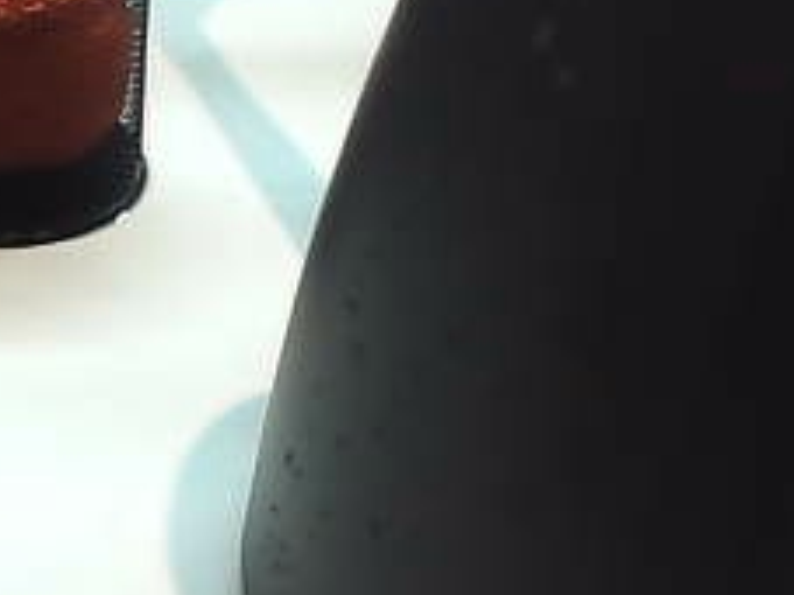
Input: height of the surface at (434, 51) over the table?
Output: 127 millimetres.
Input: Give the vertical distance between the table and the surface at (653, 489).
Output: 86 millimetres.
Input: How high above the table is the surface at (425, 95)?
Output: 121 millimetres.
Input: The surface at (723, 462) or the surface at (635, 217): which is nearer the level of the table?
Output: The surface at (723, 462).
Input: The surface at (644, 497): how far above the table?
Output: 84 millimetres.
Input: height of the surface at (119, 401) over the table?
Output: 0 millimetres.
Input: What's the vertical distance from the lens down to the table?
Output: 225 millimetres.
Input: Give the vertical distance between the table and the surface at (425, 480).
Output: 69 millimetres.
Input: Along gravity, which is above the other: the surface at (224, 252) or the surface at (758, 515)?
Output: The surface at (758, 515).
